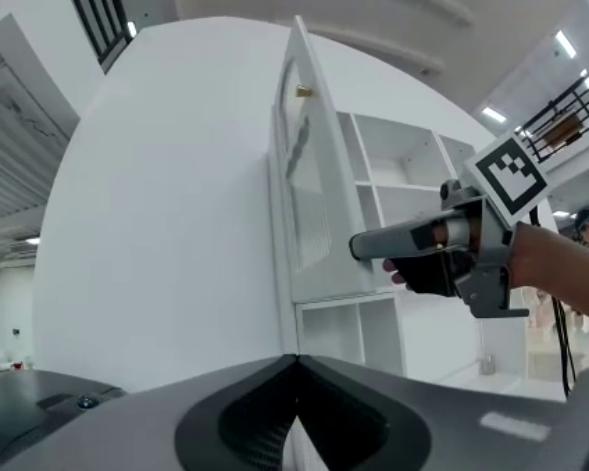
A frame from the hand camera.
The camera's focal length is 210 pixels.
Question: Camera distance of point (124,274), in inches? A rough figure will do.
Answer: 25

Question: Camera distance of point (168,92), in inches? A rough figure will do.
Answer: 37

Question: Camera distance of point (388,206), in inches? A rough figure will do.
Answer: 30

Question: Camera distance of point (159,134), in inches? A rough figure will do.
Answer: 33

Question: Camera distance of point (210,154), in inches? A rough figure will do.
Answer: 33

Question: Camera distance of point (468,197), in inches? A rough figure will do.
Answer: 6

